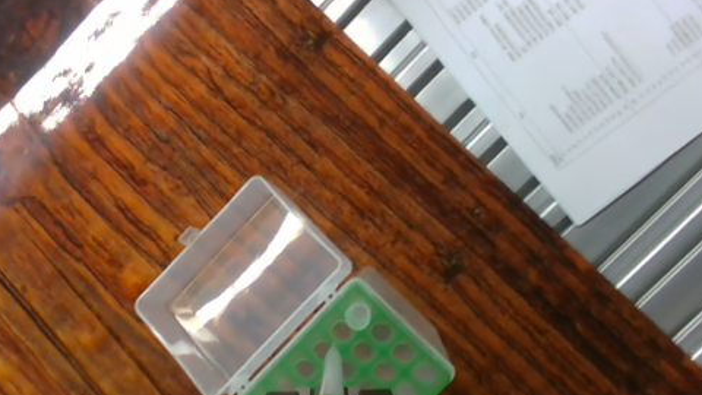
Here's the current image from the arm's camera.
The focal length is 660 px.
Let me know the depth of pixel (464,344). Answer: 20.9 in
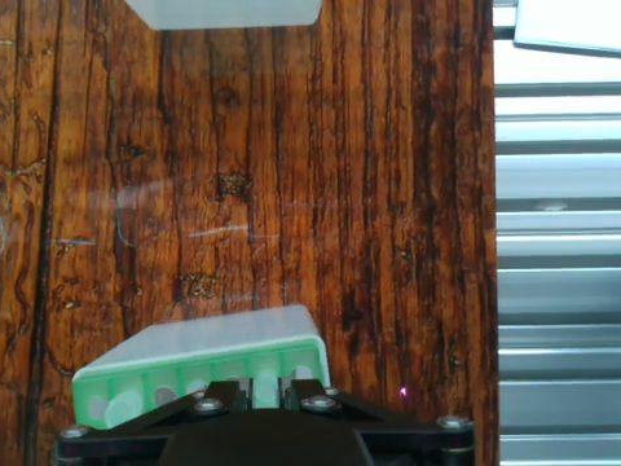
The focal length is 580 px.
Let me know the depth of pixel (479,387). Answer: 16.7 in
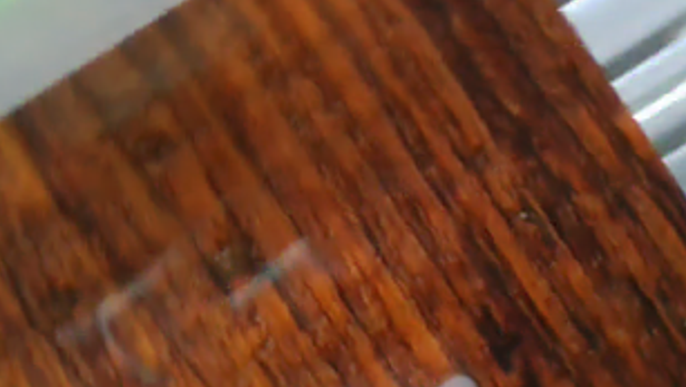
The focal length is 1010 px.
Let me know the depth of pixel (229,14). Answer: 17.7 in
